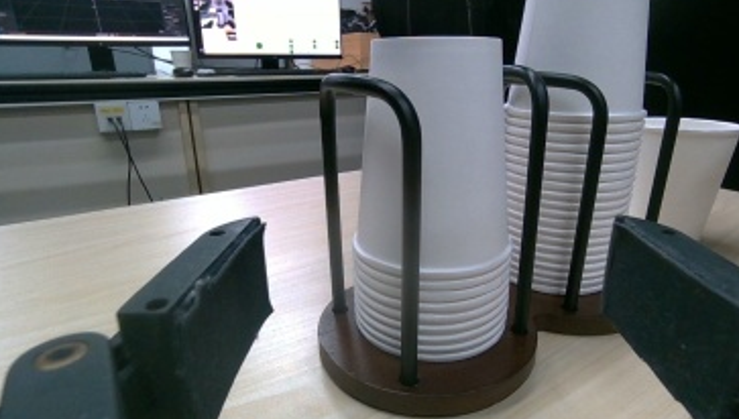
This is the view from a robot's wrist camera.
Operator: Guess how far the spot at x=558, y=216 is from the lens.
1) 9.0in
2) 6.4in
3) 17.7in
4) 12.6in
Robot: 1)
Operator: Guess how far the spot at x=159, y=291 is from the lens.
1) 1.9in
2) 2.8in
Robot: 2)
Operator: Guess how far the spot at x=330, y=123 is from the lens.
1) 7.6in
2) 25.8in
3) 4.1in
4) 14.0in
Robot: 1)
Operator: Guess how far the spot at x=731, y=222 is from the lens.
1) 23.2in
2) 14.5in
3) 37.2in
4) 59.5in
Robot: 2)
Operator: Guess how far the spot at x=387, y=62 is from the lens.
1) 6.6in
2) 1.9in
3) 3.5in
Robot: 1)
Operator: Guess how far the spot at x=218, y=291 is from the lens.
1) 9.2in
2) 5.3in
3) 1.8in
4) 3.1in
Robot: 4)
